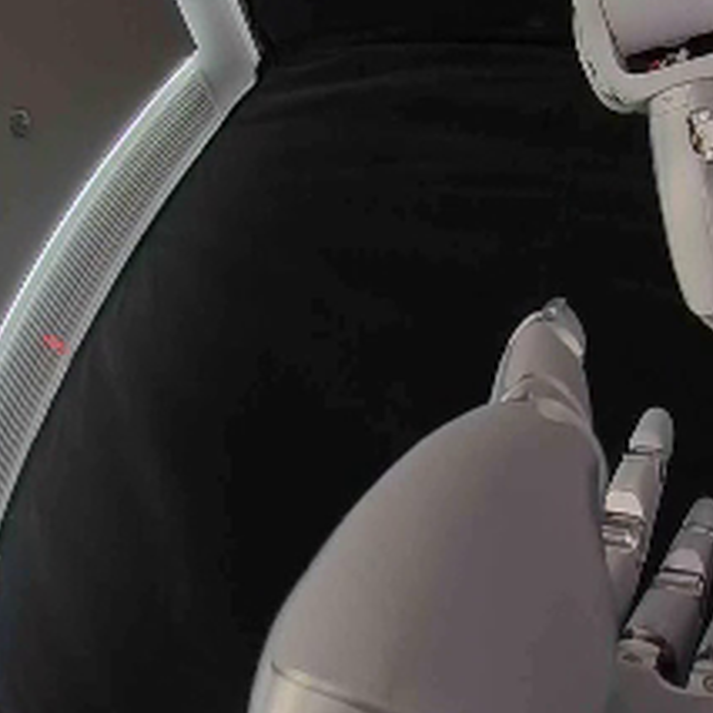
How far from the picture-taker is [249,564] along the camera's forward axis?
0.60 meters

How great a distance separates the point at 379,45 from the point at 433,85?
0.670 feet

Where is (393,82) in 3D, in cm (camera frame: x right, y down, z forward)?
(5.3, -45.9, 90.6)

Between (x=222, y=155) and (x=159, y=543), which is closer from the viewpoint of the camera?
(x=159, y=543)

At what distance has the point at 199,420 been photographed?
2.395ft

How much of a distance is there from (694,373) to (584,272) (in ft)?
0.64

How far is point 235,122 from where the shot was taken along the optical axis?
41.29 inches

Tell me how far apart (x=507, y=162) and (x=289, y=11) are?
1.958ft

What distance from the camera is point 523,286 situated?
0.61 meters

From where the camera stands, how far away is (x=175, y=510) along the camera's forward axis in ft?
2.23

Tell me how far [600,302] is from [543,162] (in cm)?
25.3

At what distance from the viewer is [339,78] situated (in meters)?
0.97

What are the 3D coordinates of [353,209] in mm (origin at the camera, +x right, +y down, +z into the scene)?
(-11, -202, 788)

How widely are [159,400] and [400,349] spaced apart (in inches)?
17.06

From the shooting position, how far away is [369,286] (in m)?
0.71

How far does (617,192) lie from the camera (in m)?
0.62

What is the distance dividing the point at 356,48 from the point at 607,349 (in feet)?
2.68

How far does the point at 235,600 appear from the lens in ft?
1.93

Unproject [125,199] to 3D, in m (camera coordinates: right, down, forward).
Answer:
(-0.526, -0.271, 0.979)

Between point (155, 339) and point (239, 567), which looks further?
point (155, 339)

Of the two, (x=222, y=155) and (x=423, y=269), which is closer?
(x=423, y=269)
